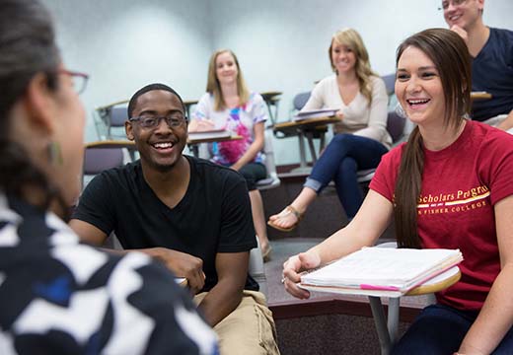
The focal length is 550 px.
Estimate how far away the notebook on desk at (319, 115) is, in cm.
317.0
